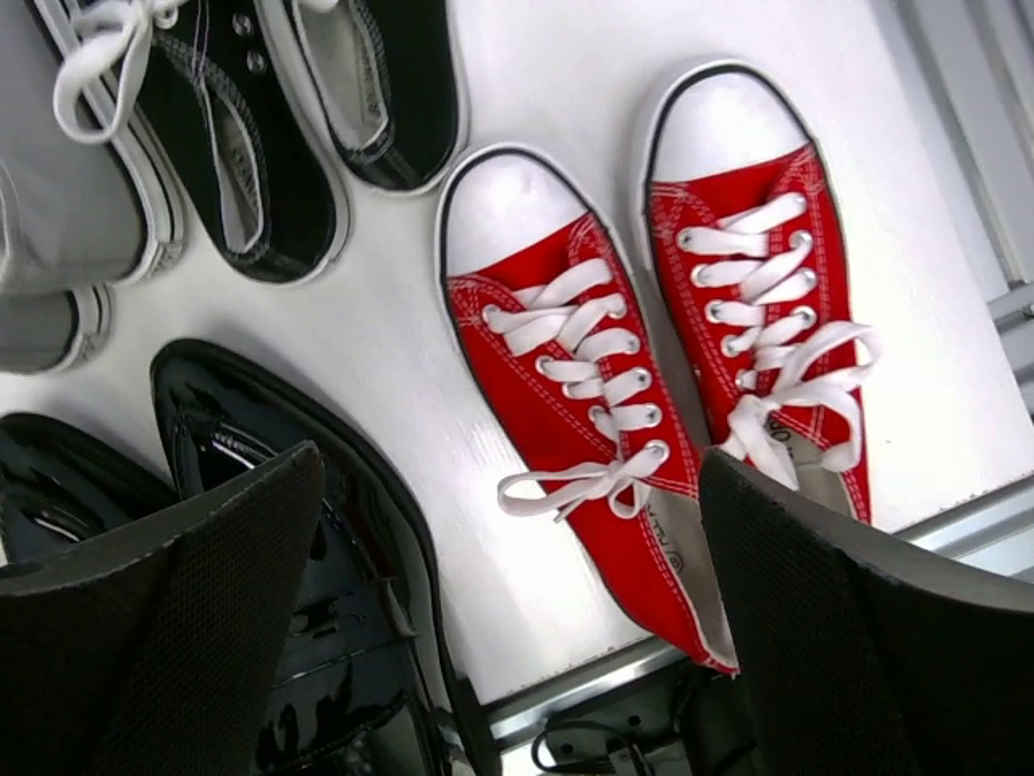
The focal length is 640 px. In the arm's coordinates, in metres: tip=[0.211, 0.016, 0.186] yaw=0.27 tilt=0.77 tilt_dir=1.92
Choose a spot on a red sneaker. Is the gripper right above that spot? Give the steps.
Red sneaker: pixel (537, 286)
Spot straight below the gripper: (538, 395)
Error right in the picture: about -0.001 m
Error up in the picture: about 0.048 m
Picture right, in the arm's axes = (cos(yaw), sin(yaw)) = (cos(0.27), sin(0.27)) = (0.964, 0.267)
Picture up, in the arm's axes = (-sin(yaw), cos(yaw)) = (-0.267, 0.964)
Move = error right * picture right + error up * picture up = -0.001 * (0.964, 0.267) + 0.048 * (-0.267, 0.964) = (-0.014, 0.046) m
Target = tip + move = (0.211, 0.016) + (-0.014, 0.046) = (0.197, 0.062) m
Distance to move = sqrt((-0.014)^2 + 0.046^2) = 0.048 m
Lined up (within 0.02 m)? 0.048 >= 0.02, so no
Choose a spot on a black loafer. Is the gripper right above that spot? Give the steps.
Black loafer: pixel (349, 694)
Spot straight below the gripper: (538, 395)
Error right in the picture: about -0.075 m
Error up in the picture: about -0.119 m
Picture right, in the arm's axes = (cos(yaw), sin(yaw)) = (cos(0.27), sin(0.27)) = (0.964, 0.267)
Picture up, in the arm's axes = (-sin(yaw), cos(yaw)) = (-0.267, 0.964)
Move = error right * picture right + error up * picture up = -0.075 * (0.964, 0.267) + (-0.119) * (-0.267, 0.964) = (-0.041, -0.135) m
Target = tip + move = (0.211, 0.016) + (-0.041, -0.135) = (0.170, -0.119) m
Distance to move = sqrt((-0.041)^2 + (-0.135)^2) = 0.141 m
Lined up (within 0.02 m)? 0.141 >= 0.02, so no
